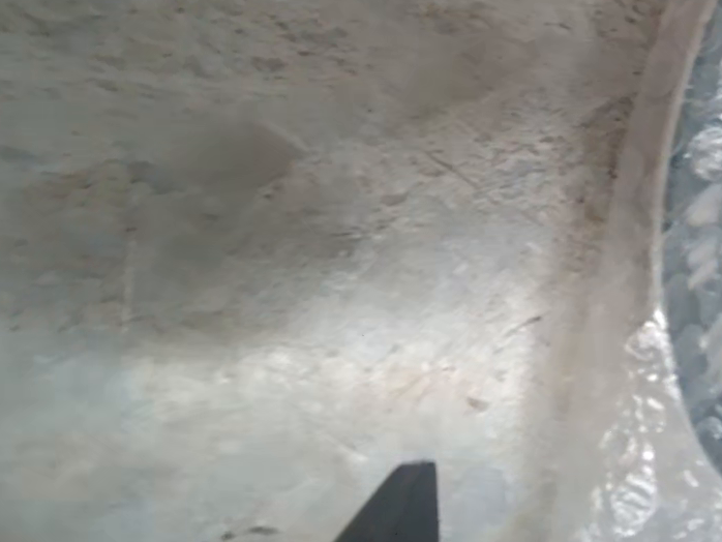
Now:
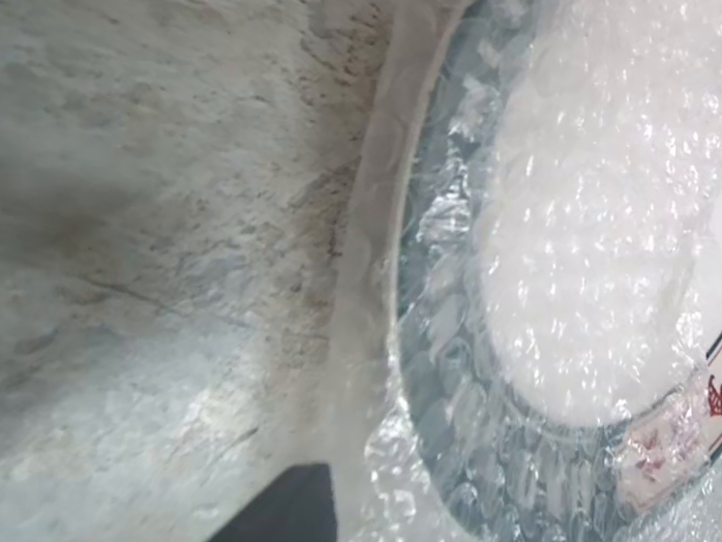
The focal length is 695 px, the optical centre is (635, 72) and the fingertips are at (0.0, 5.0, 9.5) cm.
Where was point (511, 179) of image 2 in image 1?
out of view
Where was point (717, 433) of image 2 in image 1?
out of view
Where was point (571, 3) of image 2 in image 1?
out of view
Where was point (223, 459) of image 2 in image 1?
[514, 335]
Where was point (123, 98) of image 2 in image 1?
[465, 13]
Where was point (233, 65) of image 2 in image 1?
out of view
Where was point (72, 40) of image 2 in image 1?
out of view
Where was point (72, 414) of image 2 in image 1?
[414, 262]
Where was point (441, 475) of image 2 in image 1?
[691, 398]
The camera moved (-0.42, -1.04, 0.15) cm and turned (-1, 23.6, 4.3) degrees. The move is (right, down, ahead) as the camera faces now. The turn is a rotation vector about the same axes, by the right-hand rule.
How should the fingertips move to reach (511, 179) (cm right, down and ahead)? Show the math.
Match in image 1: out of view, so can't triangulate
Estimated depth: about 14.4 cm
Right of the camera = (x - centre x) * depth / focal length = (511 - 635) * 14.4 / 695 = -2.6 cm
Down from the camera = (y - centre y) * depth / focal length = (179 - 72) * 14.4 / 695 = 2.2 cm
Offset = (right, down, depth) - fingertips = (-2.6, 2.2, 14.4) - (0.0, 5.0, 9.5) = (-2.6, -2.8, 4.9) cm
Would closing now pinch that exact spot? no
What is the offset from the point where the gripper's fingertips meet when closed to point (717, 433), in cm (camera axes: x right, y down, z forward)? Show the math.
Match in image 1: out of view, so can't triangulate
Estimated depth: about 22.8 cm
Right of the camera: about 2.7 cm
Down from the camera: about 11.1 cm
Offset = (right, down, depth) - fingertips = (2.7, 11.1, 22.8) - (0.0, 5.0, 9.5) = (2.7, 6.1, 13.3) cm
Would closing now pinch that exact spot? no
